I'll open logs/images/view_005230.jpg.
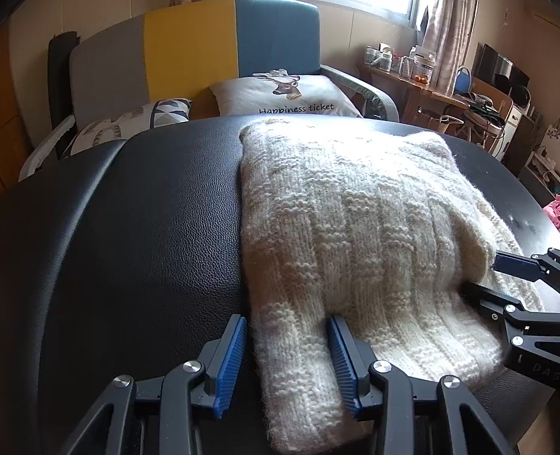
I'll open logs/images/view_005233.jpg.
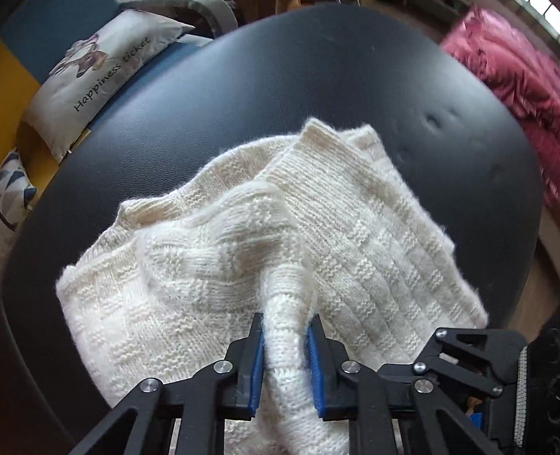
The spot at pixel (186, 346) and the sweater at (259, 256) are 7.6 cm apart.
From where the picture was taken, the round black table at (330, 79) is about 25.6 cm away.
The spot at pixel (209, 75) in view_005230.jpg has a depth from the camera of 84.1 cm.
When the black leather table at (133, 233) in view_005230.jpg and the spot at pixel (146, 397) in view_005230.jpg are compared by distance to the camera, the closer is the spot at pixel (146, 397) in view_005230.jpg.
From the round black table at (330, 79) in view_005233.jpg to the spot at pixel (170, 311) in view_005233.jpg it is 29.7 cm.
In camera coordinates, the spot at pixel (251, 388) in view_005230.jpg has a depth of 12.3 cm.
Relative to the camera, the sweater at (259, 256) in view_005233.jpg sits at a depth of 14.0 cm.
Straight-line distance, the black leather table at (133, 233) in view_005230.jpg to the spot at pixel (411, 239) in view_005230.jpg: 23.5 cm.
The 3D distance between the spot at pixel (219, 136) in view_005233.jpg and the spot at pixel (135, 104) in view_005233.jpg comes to 15.0 cm.
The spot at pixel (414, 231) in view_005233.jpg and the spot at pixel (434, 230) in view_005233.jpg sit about 2.2 cm from each other.
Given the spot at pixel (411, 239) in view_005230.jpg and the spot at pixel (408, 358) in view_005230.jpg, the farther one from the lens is the spot at pixel (411, 239) in view_005230.jpg.
